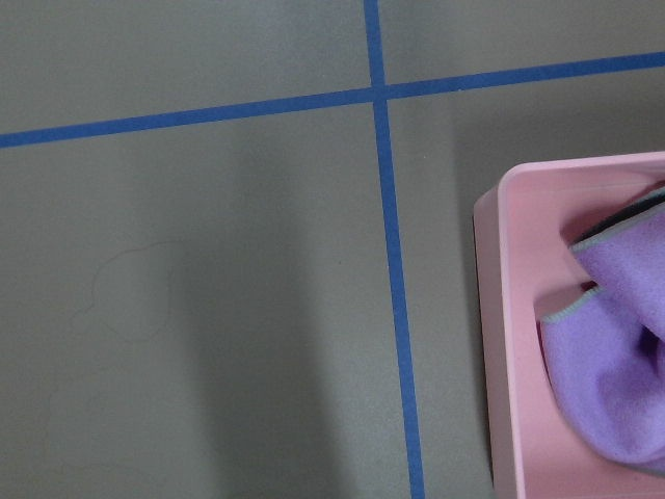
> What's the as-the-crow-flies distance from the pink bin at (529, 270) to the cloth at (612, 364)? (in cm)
8.4 centimeters
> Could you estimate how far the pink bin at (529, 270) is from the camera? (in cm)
34.0 centimeters
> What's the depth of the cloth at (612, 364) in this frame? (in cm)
33.0 centimeters
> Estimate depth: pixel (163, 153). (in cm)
35.7 centimeters
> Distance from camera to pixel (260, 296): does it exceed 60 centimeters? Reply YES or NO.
NO
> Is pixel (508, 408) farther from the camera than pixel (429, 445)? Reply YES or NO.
NO
